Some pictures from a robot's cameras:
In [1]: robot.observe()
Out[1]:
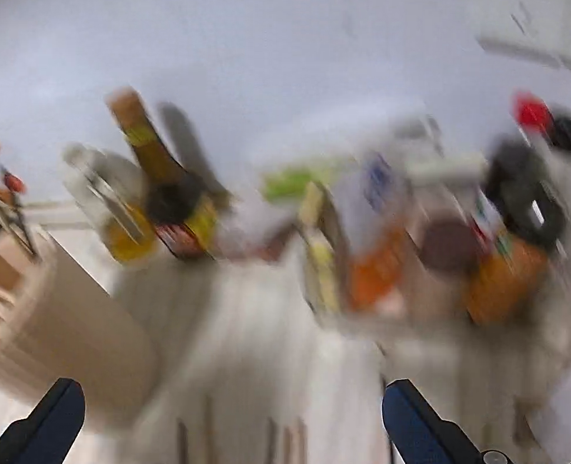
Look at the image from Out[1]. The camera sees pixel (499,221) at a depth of twenty-seven centimetres.
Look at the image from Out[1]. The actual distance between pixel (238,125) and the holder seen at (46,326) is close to twenty-eight centimetres.
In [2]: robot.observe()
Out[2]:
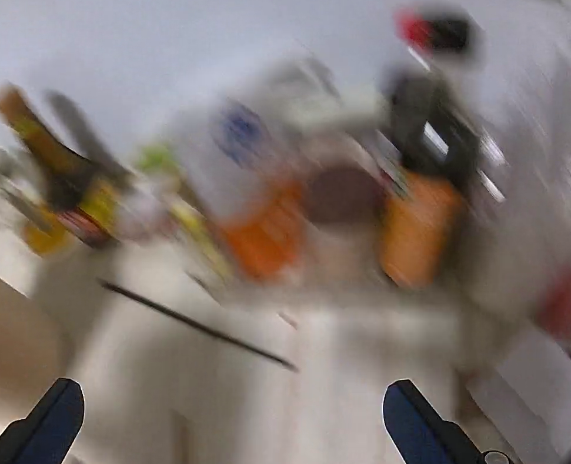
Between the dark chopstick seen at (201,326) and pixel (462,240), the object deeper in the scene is the dark chopstick seen at (201,326).
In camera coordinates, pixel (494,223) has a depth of twenty-three centimetres.
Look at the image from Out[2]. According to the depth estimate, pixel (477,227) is twenty-five centimetres from the camera.
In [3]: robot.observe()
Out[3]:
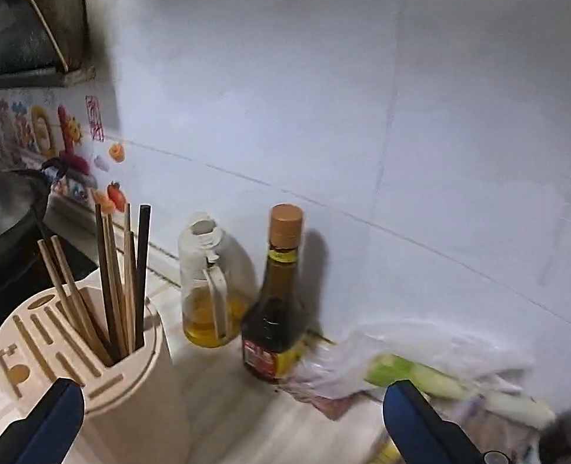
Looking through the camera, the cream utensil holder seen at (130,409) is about twenty-one centimetres away.
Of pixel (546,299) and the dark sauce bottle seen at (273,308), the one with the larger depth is the dark sauce bottle seen at (273,308).
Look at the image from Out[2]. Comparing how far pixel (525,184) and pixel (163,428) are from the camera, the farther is pixel (163,428).
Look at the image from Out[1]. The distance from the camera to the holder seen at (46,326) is twenty-two centimetres.
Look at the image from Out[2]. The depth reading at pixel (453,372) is twenty-eight centimetres.
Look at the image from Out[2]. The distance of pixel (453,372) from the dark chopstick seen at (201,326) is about twenty-four centimetres.
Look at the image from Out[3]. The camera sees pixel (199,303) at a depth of forty-four centimetres.
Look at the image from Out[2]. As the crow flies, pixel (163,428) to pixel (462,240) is thirty centimetres.
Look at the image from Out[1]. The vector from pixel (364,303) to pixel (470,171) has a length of eighteen centimetres.
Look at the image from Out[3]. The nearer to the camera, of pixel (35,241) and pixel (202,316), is pixel (202,316).
